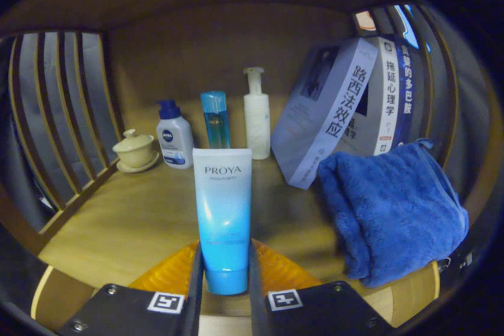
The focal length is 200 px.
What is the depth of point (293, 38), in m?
0.28
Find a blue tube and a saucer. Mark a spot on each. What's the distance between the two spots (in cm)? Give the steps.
Blue tube: at (222, 164), depth: about 11.3 cm
Saucer: at (124, 168), depth: about 34.7 cm
Gap across the image: about 19.7 cm
Depth gap = 34.7 - 11.3 = 23.4 cm
Total distance = sqrt(gap across the image^2 + depth gap^2) = sqrt(19.7^2 + 23.4^2) = 30.6 cm
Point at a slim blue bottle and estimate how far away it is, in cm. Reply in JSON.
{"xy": [212, 98], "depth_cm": 29.5}
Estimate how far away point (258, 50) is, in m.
0.31
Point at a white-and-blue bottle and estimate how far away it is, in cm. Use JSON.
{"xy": [175, 132], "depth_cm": 31.9}
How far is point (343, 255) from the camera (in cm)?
15.0
